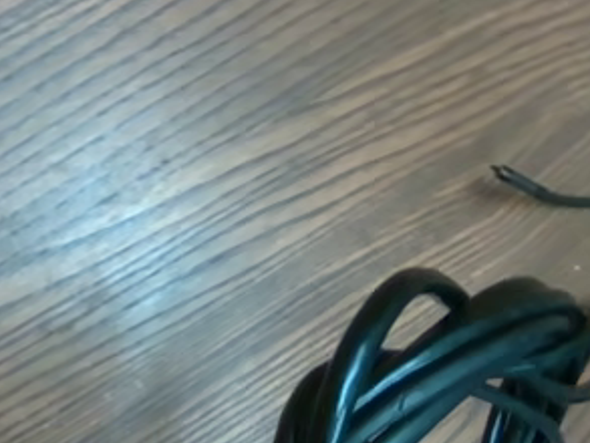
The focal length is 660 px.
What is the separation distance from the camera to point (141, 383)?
0.26m

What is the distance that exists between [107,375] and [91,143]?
0.09 metres

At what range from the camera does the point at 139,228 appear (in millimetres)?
273

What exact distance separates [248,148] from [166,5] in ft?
0.23

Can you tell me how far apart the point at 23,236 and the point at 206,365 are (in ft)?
0.29

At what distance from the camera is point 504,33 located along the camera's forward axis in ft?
1.15

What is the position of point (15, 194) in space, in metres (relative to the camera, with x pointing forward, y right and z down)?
(0.260, -0.109, -0.010)

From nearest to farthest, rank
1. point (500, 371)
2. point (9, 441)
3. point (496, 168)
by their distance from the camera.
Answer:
1. point (500, 371)
2. point (9, 441)
3. point (496, 168)

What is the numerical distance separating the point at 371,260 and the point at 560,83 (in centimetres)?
15.3

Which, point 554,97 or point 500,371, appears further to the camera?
point 554,97

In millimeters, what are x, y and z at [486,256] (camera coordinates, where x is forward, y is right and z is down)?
(325, 96, 18)

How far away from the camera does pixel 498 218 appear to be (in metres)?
0.33

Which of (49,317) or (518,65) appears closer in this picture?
(49,317)

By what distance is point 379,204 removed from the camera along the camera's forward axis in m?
0.31

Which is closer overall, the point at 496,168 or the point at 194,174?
the point at 194,174

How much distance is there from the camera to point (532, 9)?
0.36m

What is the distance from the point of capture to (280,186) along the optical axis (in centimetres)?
29.6

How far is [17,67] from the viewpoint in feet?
0.88

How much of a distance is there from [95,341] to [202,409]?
0.05 m

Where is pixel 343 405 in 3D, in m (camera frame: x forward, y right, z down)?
(0.099, 0.007, 0.028)

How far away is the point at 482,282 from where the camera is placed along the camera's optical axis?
1.056ft

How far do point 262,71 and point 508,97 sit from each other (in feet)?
0.44

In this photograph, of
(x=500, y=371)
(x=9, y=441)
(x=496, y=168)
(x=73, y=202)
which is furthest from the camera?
(x=496, y=168)
